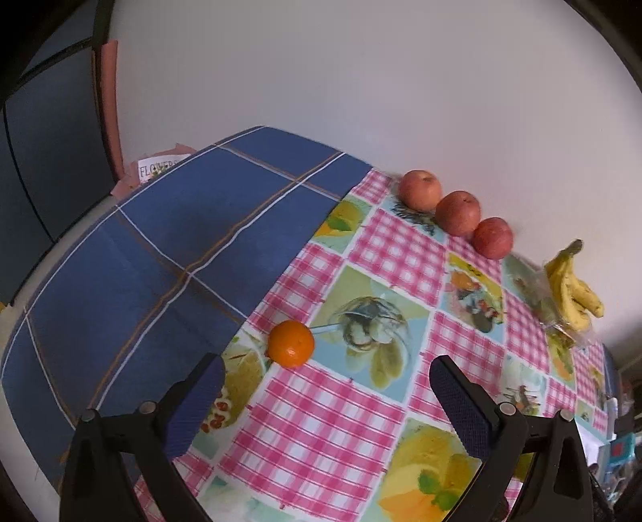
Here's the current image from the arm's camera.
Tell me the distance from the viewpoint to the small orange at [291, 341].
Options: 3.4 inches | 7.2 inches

7.2 inches

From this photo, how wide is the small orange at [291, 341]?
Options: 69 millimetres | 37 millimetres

37 millimetres

